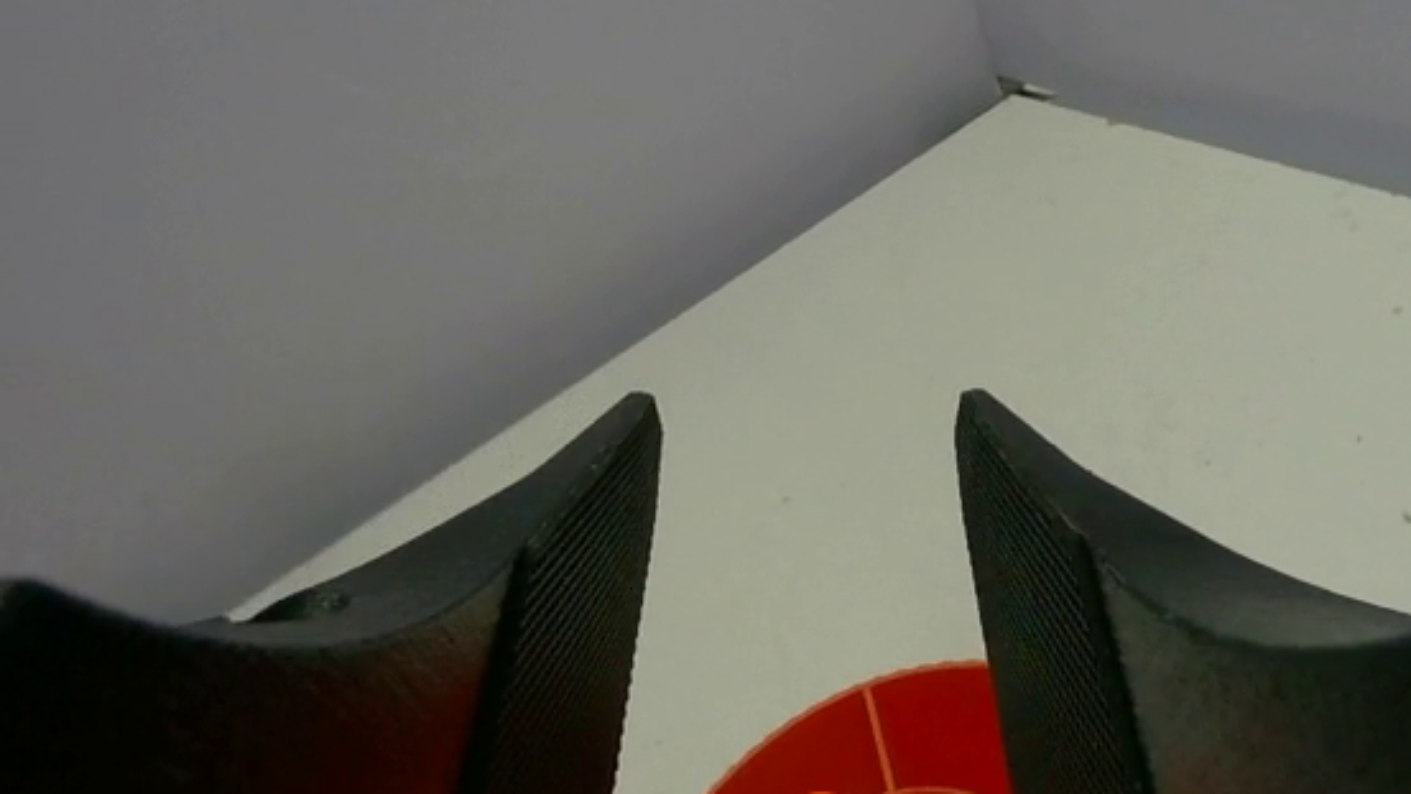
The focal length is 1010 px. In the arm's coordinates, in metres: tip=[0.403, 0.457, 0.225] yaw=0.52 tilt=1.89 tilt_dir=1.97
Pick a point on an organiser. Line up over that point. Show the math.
Organiser: pixel (822, 772)
Going straight down, the gripper lands: below the picture
Offset right in the picture ≈ -0.039 m
Offset up in the picture ≈ 0.023 m
Picture right, in the arm's axes = (cos(yaw), sin(yaw)) = (cos(0.52), sin(0.52)) = (0.868, 0.497)
Picture up, in the arm's axes = (-sin(yaw), cos(yaw)) = (-0.497, 0.868)
Move = offset right · picture right + offset up · picture up = -0.039 · (0.868, 0.497) + 0.023 · (-0.497, 0.868) = (-0.045, 0.001) m
Goal = tip + move = (0.403, 0.457) + (-0.045, 0.001) = (0.358, 0.458) m
Length of the move = √((-0.045)² + 0.001²) = 0.045 m
Lined up already (within 0.02 m)? 0.045 ≥ 0.02, so no
